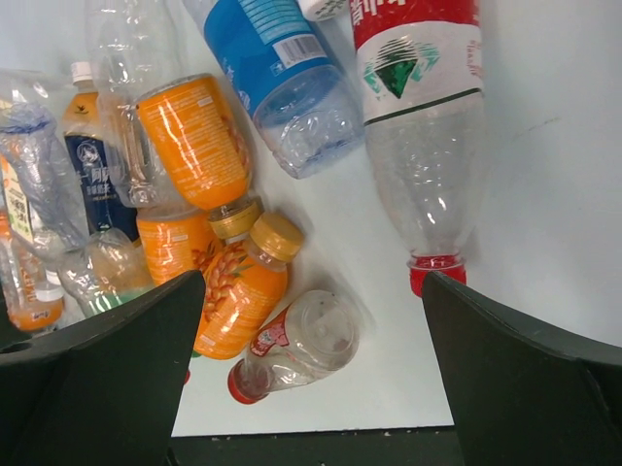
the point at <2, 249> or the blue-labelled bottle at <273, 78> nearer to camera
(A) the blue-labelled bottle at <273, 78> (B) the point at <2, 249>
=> A
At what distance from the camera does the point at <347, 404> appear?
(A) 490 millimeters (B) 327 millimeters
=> B
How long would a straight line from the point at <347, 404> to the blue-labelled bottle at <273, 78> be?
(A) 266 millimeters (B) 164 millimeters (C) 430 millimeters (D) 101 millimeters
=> A
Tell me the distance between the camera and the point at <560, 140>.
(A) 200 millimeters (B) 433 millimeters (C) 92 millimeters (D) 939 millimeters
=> A
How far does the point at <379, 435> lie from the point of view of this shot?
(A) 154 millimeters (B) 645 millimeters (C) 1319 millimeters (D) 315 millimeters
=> D
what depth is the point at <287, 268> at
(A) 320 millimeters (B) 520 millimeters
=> A
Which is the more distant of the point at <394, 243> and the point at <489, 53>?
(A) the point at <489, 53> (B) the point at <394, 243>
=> B
